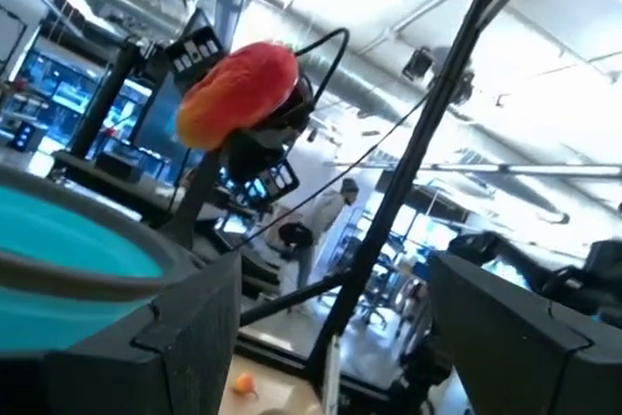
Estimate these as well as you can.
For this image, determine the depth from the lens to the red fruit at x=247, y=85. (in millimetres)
The red fruit at x=247, y=85 sits about 292 mm away.
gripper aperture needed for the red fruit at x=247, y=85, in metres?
About 0.051 m across.
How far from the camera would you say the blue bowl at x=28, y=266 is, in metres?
The blue bowl at x=28, y=266 sits about 0.158 m away.
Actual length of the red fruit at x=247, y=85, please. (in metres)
I'd put the red fruit at x=247, y=85 at 0.109 m.
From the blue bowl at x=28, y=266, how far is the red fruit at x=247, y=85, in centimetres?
That's roughly 18.6 cm.
